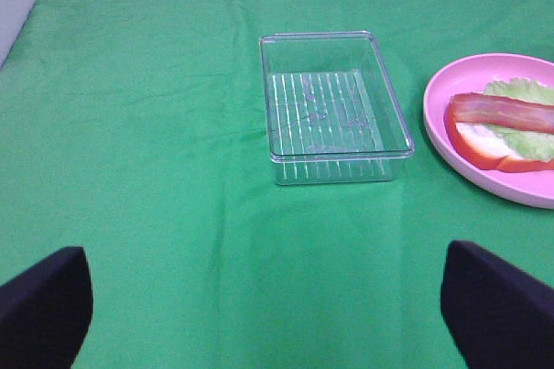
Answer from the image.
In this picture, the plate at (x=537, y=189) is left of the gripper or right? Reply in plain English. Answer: Relative to my fingers, the plate at (x=537, y=189) is on my right.
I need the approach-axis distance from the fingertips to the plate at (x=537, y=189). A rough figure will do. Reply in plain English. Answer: Along the tool axis, the plate at (x=537, y=189) sits beyond the tool tip by 0.29m.
